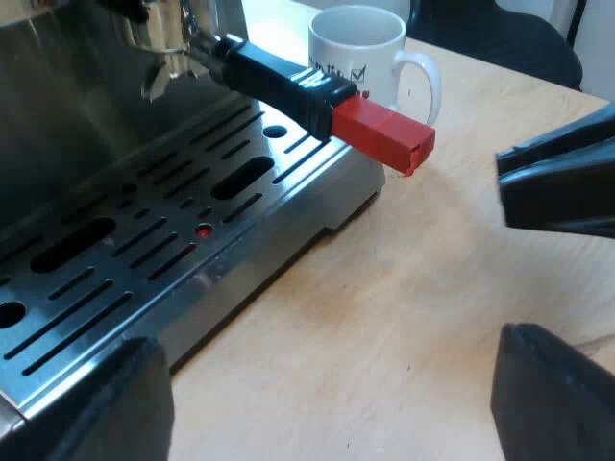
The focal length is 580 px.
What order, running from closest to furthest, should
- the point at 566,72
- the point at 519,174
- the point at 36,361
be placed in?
the point at 519,174
the point at 36,361
the point at 566,72

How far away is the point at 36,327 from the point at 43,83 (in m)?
0.14

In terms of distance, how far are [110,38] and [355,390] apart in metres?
0.26

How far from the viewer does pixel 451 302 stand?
397 millimetres

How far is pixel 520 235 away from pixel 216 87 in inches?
10.20

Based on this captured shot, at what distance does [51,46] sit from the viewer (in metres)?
0.33

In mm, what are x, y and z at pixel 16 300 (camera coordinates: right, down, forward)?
(-162, 30, 318)

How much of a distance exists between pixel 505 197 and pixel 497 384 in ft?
0.44

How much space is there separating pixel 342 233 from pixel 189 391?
0.547 ft

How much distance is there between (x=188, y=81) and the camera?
42.7 cm

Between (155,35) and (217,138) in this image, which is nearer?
(155,35)

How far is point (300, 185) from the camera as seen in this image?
1.292ft

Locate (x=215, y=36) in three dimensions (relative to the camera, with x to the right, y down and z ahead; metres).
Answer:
(-0.054, -0.114, 0.320)

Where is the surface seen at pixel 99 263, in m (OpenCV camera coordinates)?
(-0.125, 0.011, 0.339)

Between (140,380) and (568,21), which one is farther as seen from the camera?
(568,21)

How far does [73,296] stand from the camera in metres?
0.32

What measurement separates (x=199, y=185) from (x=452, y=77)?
34.6 centimetres

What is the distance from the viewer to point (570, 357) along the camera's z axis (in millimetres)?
99

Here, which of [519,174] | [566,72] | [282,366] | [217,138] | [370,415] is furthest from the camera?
[566,72]

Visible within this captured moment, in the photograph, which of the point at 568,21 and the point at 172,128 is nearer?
the point at 172,128

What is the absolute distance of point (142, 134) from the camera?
412mm

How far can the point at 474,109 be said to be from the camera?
572 mm

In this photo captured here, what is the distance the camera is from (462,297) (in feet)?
1.31
